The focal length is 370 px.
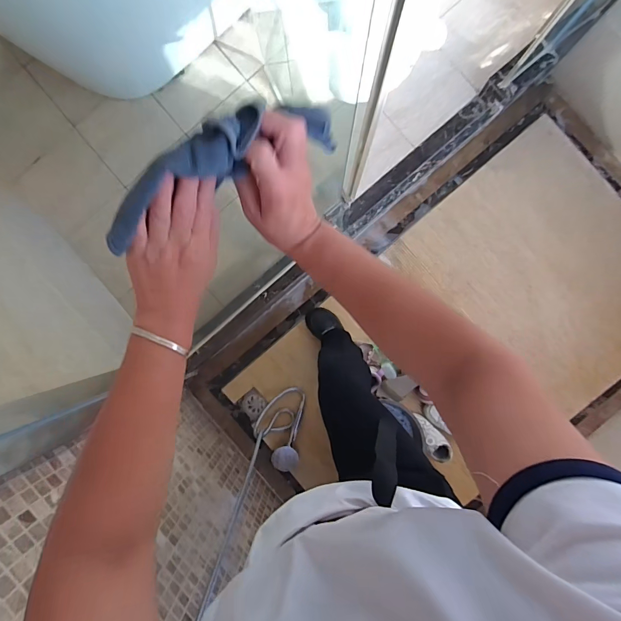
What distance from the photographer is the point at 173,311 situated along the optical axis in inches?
14.65

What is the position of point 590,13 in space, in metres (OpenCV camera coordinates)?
(0.821, -0.871, 1.075)

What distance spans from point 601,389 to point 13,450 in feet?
6.85

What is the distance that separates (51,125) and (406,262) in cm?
141.5

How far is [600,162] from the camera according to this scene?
1359 millimetres

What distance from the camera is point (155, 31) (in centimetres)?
112.4

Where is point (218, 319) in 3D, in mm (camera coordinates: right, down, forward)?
(-308, 31, 1233)

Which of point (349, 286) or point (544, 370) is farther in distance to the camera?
point (544, 370)

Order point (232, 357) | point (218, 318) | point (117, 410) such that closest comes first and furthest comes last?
point (117, 410) < point (218, 318) < point (232, 357)

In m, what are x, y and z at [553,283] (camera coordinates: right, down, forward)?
(0.852, -0.093, 1.283)

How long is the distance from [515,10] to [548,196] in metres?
0.66

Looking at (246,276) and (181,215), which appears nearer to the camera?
(181,215)

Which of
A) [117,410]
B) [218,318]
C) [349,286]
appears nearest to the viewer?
[117,410]

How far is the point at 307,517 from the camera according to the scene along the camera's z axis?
44.0 cm

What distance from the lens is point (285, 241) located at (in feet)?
1.26

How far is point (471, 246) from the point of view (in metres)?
1.27

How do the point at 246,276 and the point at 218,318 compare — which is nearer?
the point at 218,318

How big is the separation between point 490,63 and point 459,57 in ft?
0.37

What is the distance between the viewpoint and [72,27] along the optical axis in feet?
3.53

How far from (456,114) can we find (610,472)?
140.0 centimetres

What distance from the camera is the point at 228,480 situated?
3.801 feet

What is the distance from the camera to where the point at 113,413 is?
1.061 feet

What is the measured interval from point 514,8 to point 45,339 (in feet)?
6.00
